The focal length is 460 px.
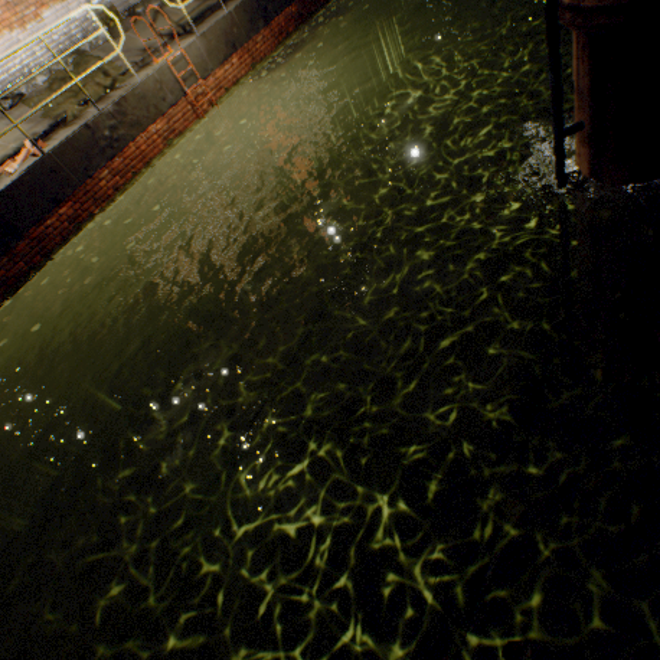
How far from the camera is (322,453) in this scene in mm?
8460

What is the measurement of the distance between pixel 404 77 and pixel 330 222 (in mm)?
6800

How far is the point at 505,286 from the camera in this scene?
9089mm

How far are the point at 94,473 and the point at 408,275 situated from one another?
7.43 meters

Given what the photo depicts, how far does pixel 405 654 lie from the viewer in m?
6.29

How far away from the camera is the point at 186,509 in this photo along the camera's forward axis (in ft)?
28.9

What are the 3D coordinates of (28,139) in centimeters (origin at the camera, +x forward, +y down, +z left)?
(841, -340, 528)

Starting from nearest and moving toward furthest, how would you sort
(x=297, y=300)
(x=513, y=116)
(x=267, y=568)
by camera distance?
(x=267, y=568)
(x=297, y=300)
(x=513, y=116)

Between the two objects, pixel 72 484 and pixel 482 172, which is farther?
pixel 482 172

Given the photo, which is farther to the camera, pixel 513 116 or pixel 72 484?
pixel 513 116

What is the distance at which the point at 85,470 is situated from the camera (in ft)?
30.9

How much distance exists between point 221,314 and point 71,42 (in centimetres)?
642

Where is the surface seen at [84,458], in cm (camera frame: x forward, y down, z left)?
(944, 239, 460)

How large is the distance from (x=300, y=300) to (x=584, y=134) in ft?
24.9

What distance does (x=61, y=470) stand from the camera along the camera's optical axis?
947 cm

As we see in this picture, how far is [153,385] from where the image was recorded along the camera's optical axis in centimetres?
1013

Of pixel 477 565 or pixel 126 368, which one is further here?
pixel 126 368

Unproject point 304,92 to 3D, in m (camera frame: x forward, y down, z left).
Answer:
(11.88, -6.31, 0.65)

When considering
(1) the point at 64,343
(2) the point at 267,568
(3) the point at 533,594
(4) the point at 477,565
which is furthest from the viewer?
(1) the point at 64,343

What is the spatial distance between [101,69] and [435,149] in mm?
8340

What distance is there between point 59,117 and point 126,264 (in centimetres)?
285

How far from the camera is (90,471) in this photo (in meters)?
9.50

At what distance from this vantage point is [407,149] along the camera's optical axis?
42.7ft
